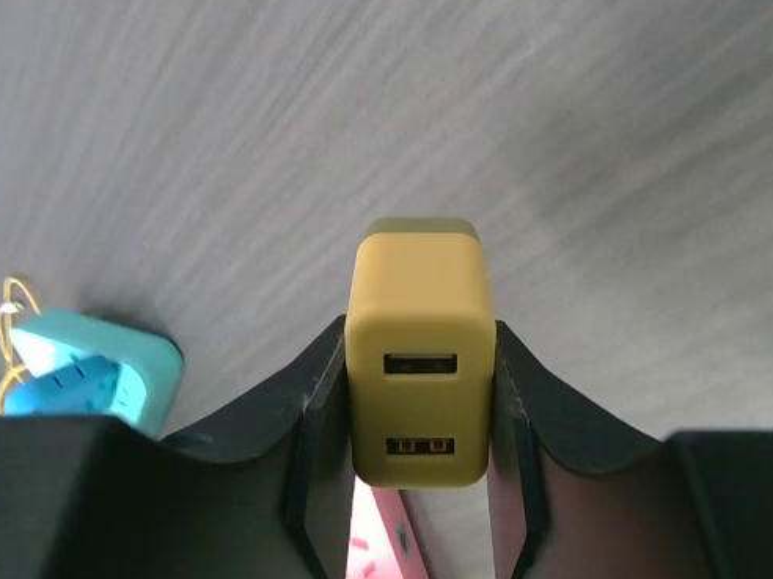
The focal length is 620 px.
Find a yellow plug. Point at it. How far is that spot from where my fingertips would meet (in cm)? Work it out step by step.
Where the fingertips would meet: pixel (422, 330), depth ≈ 14.9 cm
Yellow plug: pixel (420, 324), depth ≈ 10.3 cm
Ahead = object depth - fingertip depth = 10.3 - 14.9 = -4.6 cm
Right of the fingertips ≈ 0.0 cm
Down from the fingertips ≈ -0.7 cm
Straight-line distance = √(ahead² + right² + down²) = √((-4.6)² + 0.0² + (-0.7)²) = 4.7 cm
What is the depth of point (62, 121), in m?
0.40
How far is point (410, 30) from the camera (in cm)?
22.0
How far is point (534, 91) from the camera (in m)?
0.20
